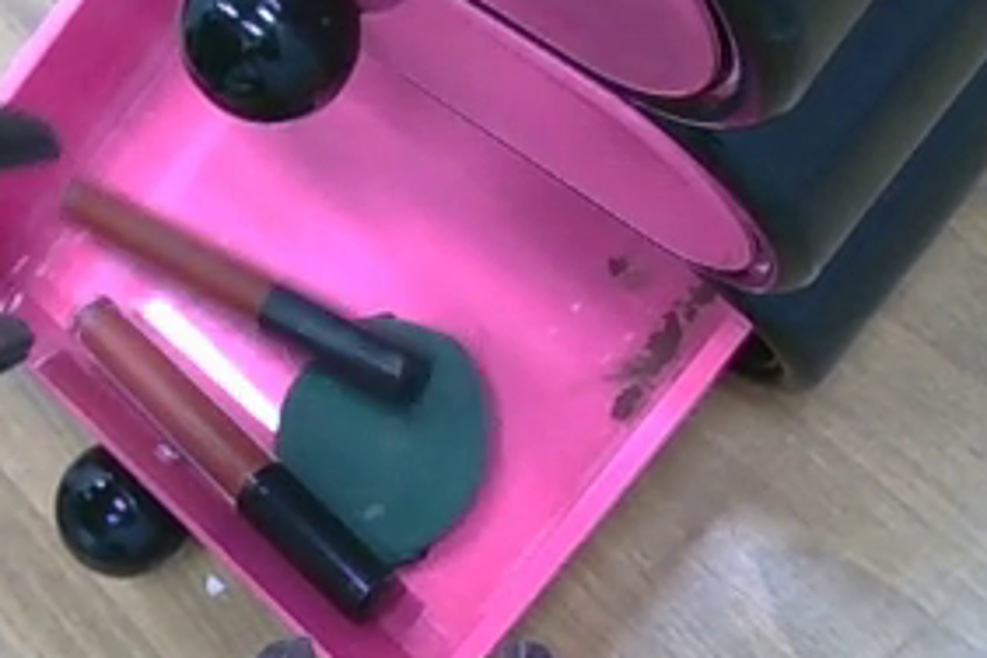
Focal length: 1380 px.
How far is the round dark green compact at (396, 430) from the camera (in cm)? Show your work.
True span ≈ 4.4 cm
Endpoints: (327, 500), (470, 357)
Span in pixels = √((470 - 327)² + (500 - 357)²) = 202 px
Distance = focal length · true span / span in pixels = 1380 · 4.4 / 202 = 30.1 cm
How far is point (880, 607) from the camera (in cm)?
27.6
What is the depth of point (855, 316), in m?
0.25
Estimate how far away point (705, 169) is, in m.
0.19
